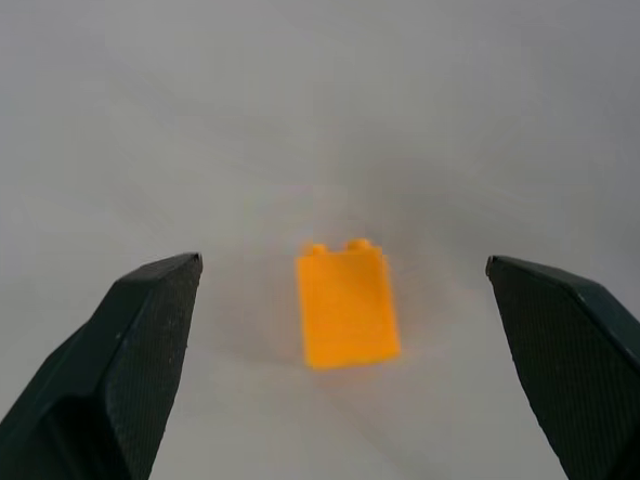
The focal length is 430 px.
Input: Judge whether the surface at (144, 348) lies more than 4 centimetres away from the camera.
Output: yes
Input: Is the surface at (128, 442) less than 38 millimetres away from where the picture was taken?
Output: no
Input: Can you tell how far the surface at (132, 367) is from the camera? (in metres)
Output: Seen from the camera, the surface at (132, 367) lies at a depth of 0.063 metres.
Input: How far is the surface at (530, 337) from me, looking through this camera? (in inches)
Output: Measured from the camera, the surface at (530, 337) is 3.3 inches away.
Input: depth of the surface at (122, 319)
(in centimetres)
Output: The surface at (122, 319) lies at roughly 6.5 centimetres from the camera.
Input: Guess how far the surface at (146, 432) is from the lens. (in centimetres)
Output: From the viewpoint of this photo, the surface at (146, 432) is 6.8 centimetres away.
